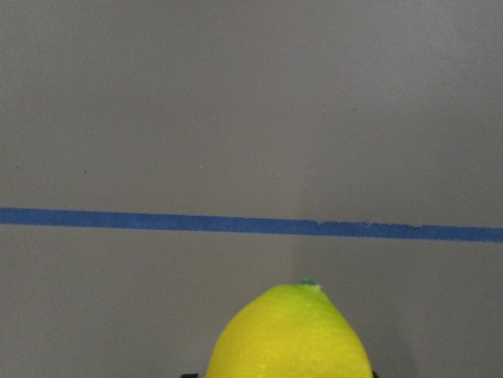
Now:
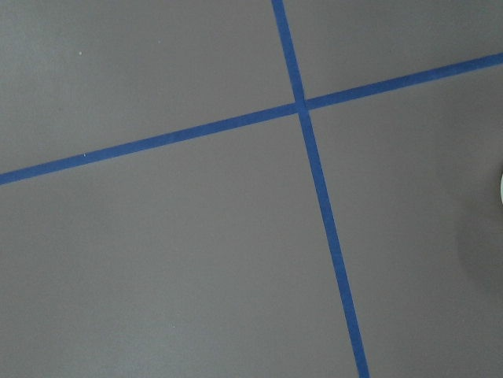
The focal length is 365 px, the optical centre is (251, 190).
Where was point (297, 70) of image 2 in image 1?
out of view
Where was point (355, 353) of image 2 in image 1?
out of view
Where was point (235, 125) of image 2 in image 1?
out of view
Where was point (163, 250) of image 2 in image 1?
out of view
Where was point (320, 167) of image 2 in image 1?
out of view
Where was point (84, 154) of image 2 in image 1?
out of view
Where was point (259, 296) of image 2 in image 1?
out of view
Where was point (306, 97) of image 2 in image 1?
out of view
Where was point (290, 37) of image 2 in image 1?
out of view
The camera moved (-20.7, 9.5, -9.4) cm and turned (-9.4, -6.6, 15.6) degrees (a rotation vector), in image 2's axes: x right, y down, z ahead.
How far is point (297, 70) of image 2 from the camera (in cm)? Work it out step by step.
In image 1: out of view, so can't triangulate
Depth ≈ 33.5 cm
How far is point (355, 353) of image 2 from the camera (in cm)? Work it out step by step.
In image 1: out of view, so can't triangulate
Depth ≈ 34.7 cm
